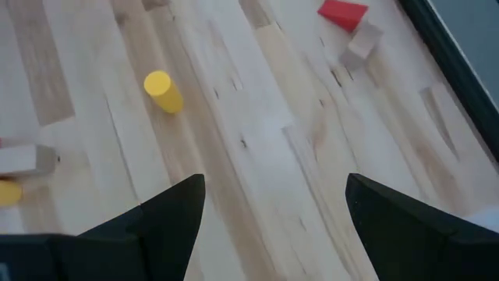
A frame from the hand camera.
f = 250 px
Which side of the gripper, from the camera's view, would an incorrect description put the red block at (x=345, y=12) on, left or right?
left
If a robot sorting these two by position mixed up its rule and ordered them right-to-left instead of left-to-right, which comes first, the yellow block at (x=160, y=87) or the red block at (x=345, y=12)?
the red block
